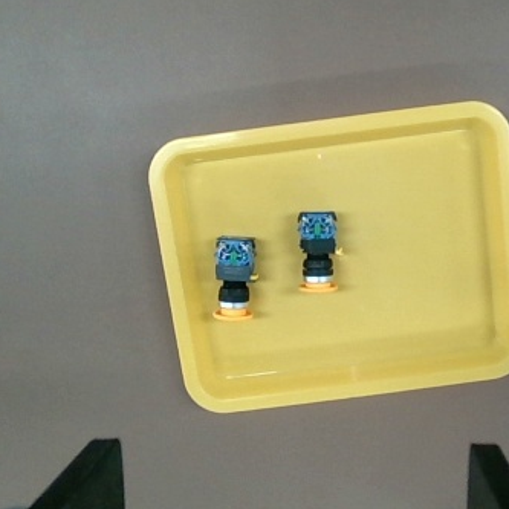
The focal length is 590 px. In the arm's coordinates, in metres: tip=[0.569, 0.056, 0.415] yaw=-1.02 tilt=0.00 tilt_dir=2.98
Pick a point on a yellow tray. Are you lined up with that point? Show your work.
Yellow tray: at (424, 312)
Going straight down, the gripper lands at: (326, 257)
Gap right in the picture: about 0.096 m
Gap up in the picture: about -0.061 m
Picture right, in the arm's axes = (cos(yaw), sin(yaw)) = (cos(-1.02), sin(-1.02)) = (0.523, -0.852)
Picture up, in the arm's axes = (-sin(yaw), cos(yaw)) = (0.852, 0.523)
Move = gap right * picture right + gap up * picture up = 0.096 * (0.523, -0.852) + (-0.061) * (0.852, 0.523) = (-0.002, -0.114) m
New position = tip + move = (0.569, 0.056) + (-0.002, -0.114) = (0.567, -0.058) m
Distance to move = sqrt((-0.002)^2 + (-0.114)^2) = 0.114 m
Lined up (within 0.02 m)? 0.114 >= 0.02, so no
